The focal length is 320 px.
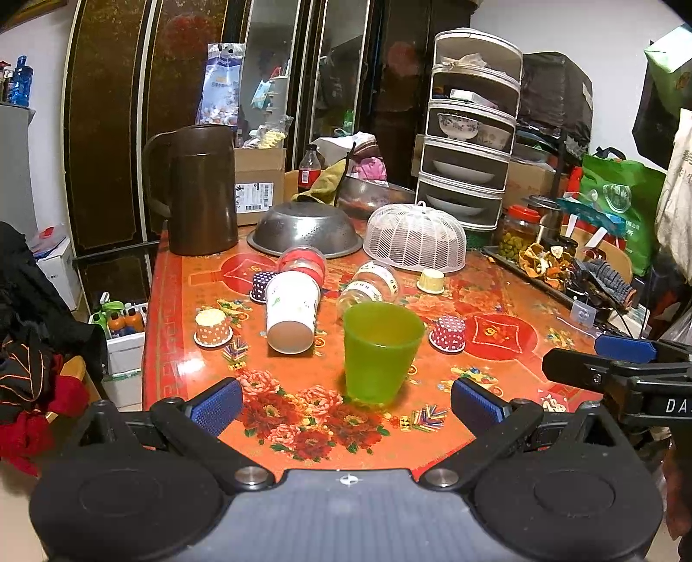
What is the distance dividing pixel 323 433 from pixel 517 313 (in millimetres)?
414

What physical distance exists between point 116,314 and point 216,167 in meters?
0.80

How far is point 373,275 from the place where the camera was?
42.1cm

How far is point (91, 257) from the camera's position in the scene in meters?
0.96

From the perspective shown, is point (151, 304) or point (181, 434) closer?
point (181, 434)

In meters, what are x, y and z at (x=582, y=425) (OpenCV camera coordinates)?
(0.069, 0.035, 0.070)

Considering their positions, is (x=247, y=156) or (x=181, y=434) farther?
(x=247, y=156)

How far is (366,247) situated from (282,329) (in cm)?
37.4

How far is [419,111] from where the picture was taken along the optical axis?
1.38 m

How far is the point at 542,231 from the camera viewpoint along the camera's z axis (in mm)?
691

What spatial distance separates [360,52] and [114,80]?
1001mm

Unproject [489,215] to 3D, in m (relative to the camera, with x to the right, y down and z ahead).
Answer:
(0.379, -0.237, 0.766)

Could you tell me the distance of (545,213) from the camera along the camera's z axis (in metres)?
0.67

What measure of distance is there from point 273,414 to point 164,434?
8.87 inches

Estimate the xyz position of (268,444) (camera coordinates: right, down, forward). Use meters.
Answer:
(-0.068, 0.122, 0.260)

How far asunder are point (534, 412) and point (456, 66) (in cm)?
77.2

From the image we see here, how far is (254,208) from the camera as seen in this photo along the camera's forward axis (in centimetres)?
75.4

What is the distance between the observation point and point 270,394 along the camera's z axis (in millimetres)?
313

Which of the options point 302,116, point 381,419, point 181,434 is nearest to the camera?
point 181,434

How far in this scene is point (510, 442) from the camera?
0.07 metres

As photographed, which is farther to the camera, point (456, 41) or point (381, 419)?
point (456, 41)

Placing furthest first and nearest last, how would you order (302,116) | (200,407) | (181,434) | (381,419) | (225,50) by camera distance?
1. (302,116)
2. (225,50)
3. (381,419)
4. (200,407)
5. (181,434)

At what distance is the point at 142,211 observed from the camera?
101.0 centimetres
